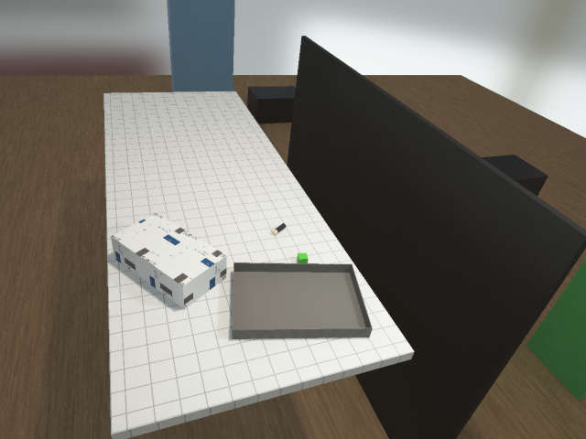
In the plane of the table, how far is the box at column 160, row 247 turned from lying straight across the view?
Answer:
36°.
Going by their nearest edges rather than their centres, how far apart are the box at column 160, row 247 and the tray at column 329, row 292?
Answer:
0.6 in.
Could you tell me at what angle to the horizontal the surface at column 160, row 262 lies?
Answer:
0°.
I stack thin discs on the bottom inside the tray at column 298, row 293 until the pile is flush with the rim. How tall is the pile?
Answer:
1.1 in.
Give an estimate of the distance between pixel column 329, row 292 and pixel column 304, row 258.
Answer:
4.3 in.
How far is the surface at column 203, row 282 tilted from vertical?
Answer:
0°.
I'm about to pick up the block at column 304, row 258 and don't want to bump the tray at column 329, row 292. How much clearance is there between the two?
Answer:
0.9 in.
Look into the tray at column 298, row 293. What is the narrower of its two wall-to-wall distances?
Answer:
7.7 in.
